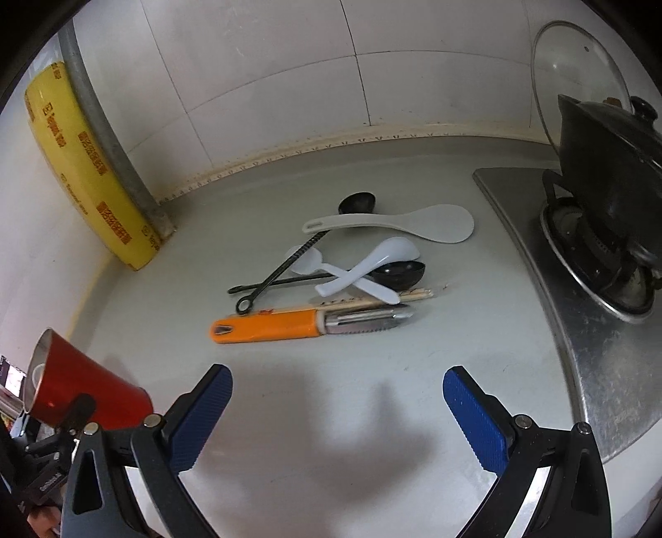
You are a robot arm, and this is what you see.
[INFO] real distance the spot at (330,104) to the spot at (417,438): 43 centimetres
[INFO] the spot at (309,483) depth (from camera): 14 centimetres
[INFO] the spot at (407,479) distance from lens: 13 centimetres
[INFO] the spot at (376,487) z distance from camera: 13 centimetres
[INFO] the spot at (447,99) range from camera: 28 centimetres
